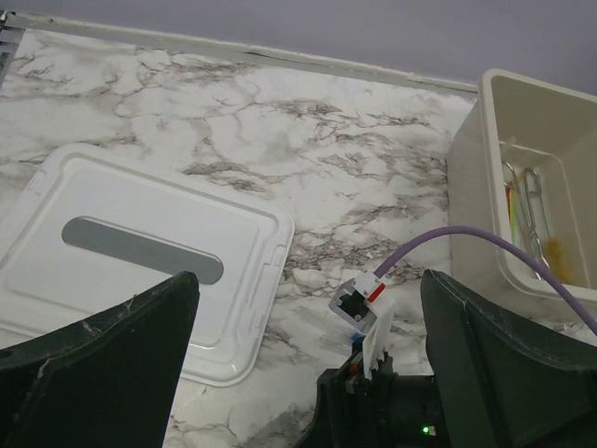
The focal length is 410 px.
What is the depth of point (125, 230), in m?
0.435
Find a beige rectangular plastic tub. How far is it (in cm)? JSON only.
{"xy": [559, 131], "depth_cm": 56.7}
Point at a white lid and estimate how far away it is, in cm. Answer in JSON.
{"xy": [114, 223], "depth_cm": 43.5}
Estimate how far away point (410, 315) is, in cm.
48.5
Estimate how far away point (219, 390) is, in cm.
40.1
